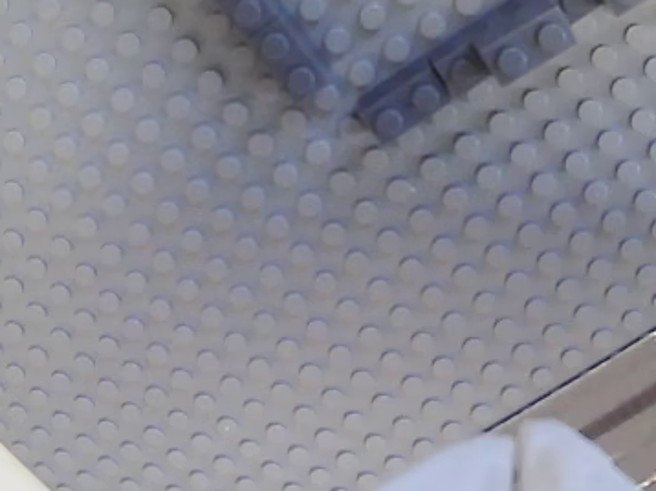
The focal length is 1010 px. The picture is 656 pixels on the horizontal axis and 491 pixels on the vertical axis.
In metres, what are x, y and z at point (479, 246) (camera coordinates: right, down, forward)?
(0.031, 0.000, 0.207)

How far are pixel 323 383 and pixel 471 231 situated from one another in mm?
49

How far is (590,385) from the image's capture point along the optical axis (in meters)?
0.221

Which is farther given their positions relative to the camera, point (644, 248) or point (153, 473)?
point (153, 473)

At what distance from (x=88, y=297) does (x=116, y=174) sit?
0.098 feet

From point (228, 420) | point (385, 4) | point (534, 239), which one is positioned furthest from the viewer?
point (228, 420)

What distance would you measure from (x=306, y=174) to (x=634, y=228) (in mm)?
69

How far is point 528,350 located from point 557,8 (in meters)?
0.082

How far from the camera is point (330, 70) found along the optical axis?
187 mm

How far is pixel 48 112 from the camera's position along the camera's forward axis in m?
0.191

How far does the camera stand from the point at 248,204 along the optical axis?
0.201 m

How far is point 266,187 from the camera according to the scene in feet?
0.658

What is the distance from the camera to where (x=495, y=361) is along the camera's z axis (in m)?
0.219

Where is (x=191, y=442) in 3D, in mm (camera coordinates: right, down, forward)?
(-32, 45, 228)

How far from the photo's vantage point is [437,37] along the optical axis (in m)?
0.186

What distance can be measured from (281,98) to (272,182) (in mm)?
18

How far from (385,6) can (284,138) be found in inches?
1.29

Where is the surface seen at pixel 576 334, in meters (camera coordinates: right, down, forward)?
(0.054, 0.020, 0.216)

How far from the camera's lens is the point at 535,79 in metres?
0.190

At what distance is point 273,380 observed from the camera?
22.2cm

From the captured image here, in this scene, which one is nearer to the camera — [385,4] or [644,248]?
[385,4]

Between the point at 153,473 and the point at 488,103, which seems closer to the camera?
the point at 488,103

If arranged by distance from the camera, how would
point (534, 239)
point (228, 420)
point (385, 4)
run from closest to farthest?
point (385, 4) → point (534, 239) → point (228, 420)
